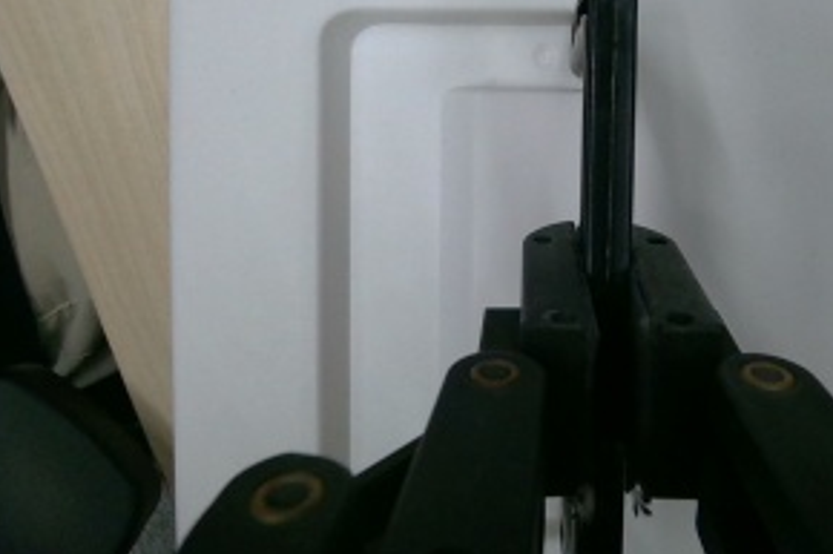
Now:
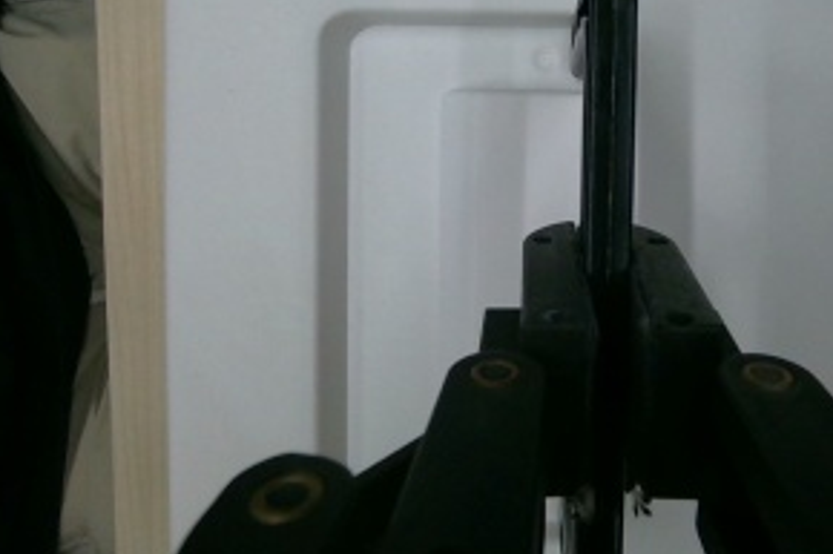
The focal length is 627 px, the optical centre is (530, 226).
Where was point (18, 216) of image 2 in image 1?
out of view
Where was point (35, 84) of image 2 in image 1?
out of view
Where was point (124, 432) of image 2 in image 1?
out of view
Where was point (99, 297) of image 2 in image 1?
out of view
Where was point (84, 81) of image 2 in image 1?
out of view
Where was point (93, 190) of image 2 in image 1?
out of view
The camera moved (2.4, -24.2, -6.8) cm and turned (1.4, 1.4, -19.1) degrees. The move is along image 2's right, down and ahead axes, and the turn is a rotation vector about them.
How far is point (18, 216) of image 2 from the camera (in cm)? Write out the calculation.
Match in image 1: out of view, so can't triangulate
Estimated depth: about 35.4 cm
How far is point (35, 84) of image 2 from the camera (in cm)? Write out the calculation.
Match in image 1: out of view, so can't triangulate
Estimated depth: about 36.6 cm
